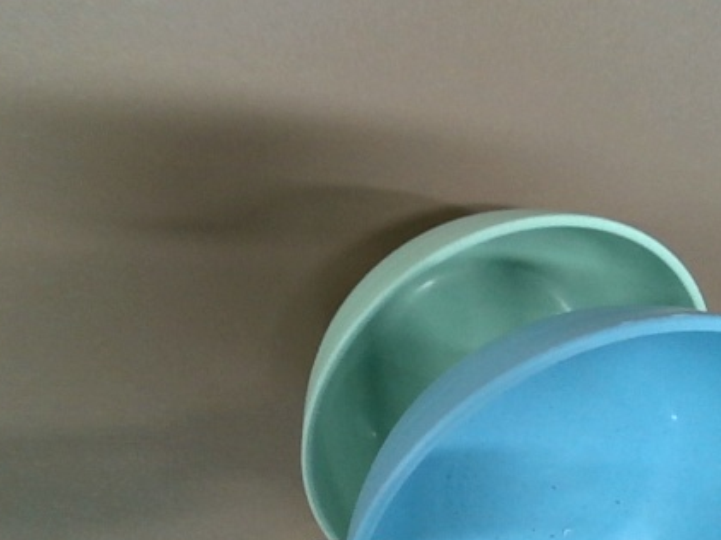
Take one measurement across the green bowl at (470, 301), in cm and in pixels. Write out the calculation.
True span ≈ 11.2 cm
Opposite edges: (303, 435), (632, 227)
Span in pixels = √((632 - 303)² + (435 - 227)²) = 389 px
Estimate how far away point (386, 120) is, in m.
0.195
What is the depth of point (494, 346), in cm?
14.3
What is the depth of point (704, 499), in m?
0.179
